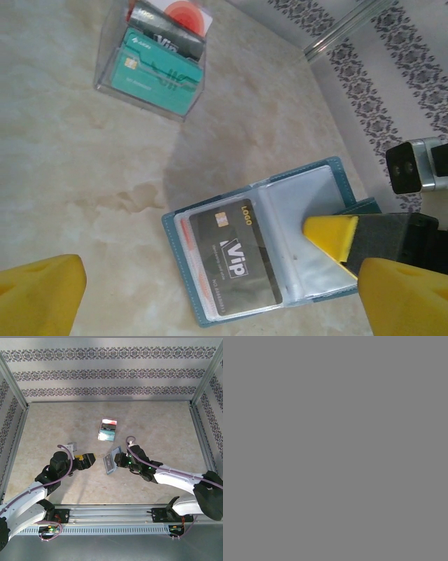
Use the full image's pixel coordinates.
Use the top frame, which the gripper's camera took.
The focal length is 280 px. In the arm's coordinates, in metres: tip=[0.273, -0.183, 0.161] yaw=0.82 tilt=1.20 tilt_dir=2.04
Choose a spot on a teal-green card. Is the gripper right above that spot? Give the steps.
Teal-green card: at (157, 70)
Spot straight below the gripper: (76, 313)
Error right in the image ~ 0.001 m
Error up in the image ~ 0.223 m
Image right, in the arm's axes = (cos(yaw), sin(yaw)) = (cos(0.82), sin(0.82)) = (0.682, 0.731)
Image up, in the arm's axes = (-sin(yaw), cos(yaw)) = (-0.731, 0.682)
Move = error right * image right + error up * image up = 0.001 * (0.682, 0.731) + 0.223 * (-0.731, 0.682) = (-0.162, 0.153) m
New position = tip + move = (0.273, -0.183) + (-0.162, 0.153) = (0.111, -0.030) m
Distance to move = sqrt((-0.162)**2 + 0.153**2) = 0.223 m
Lined up (within 0.02 m)? 0.223 >= 0.02, so no
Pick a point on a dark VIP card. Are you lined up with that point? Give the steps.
Dark VIP card: at (234, 259)
Spot straight below the gripper: (76, 313)
Error right in the image ~ 0.090 m
Error up in the image ~ 0.041 m
Image right, in the arm's axes = (cos(yaw), sin(yaw)) = (cos(0.82), sin(0.82)) = (0.682, 0.731)
Image up, in the arm's axes = (-sin(yaw), cos(yaw)) = (-0.731, 0.682)
Move = error right * image right + error up * image up = 0.090 * (0.682, 0.731) + 0.041 * (-0.731, 0.682) = (0.031, 0.094) m
New position = tip + move = (0.273, -0.183) + (0.031, 0.094) = (0.304, -0.089) m
Distance to move = sqrt(0.031**2 + 0.094**2) = 0.099 m
Lined up (within 0.02 m)? 0.099 >= 0.02, so no
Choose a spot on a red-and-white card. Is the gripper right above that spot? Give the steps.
Red-and-white card: at (185, 14)
Spot straight below the gripper: (76, 313)
Error right in the image ~ 0.005 m
Error up in the image ~ 0.294 m
Image right, in the arm's axes = (cos(yaw), sin(yaw)) = (cos(0.82), sin(0.82)) = (0.682, 0.731)
Image up, in the arm's axes = (-sin(yaw), cos(yaw)) = (-0.731, 0.682)
Move = error right * image right + error up * image up = 0.005 * (0.682, 0.731) + 0.294 * (-0.731, 0.682) = (-0.212, 0.204) m
New position = tip + move = (0.273, -0.183) + (-0.212, 0.204) = (0.061, 0.021) m
Distance to move = sqrt((-0.212)**2 + 0.204**2) = 0.294 m
Lined up (within 0.02 m)? 0.294 >= 0.02, so no
